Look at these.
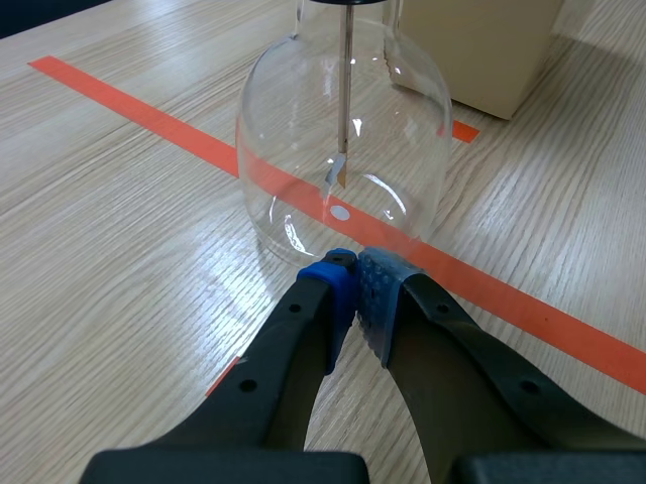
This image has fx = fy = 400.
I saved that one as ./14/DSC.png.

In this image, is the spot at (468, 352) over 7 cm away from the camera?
Yes.
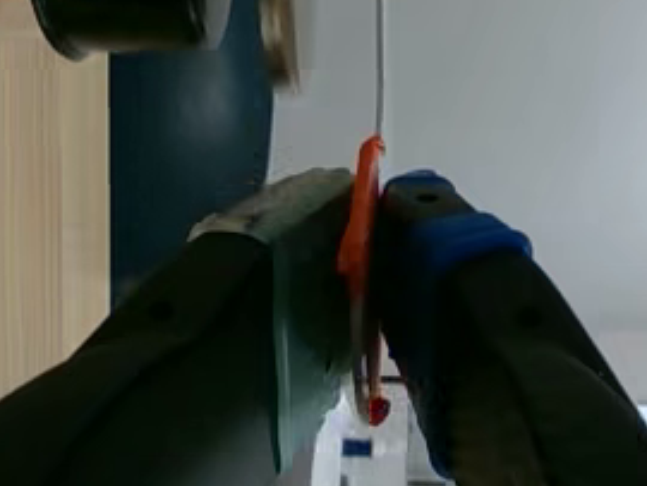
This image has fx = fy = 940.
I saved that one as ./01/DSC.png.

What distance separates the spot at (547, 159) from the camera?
Around 174.1 cm.
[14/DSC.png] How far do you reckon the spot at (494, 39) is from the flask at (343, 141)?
Best guess: 17.0 cm.
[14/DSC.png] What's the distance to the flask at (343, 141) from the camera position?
Looks like 14.2 cm.
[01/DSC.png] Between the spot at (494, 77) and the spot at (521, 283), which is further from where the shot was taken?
The more distant is the spot at (494, 77).
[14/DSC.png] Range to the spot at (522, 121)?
27.9 cm or so.
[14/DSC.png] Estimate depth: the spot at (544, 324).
17.8 cm from the camera.
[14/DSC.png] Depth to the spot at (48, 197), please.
The spot at (48, 197) sits about 22.2 cm away.
